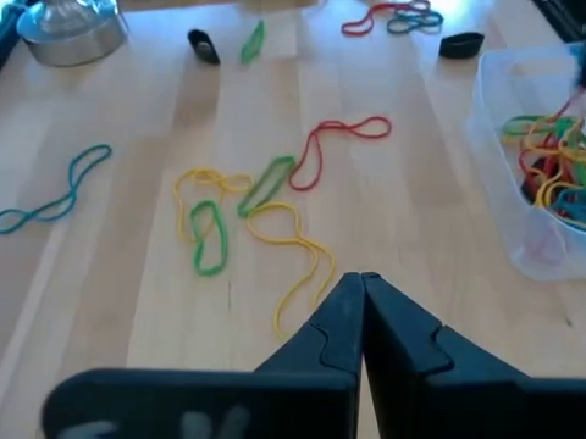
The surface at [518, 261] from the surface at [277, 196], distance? 8.3in
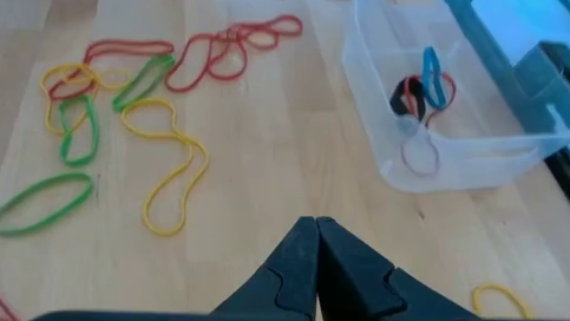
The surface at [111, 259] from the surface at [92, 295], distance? 1.0in
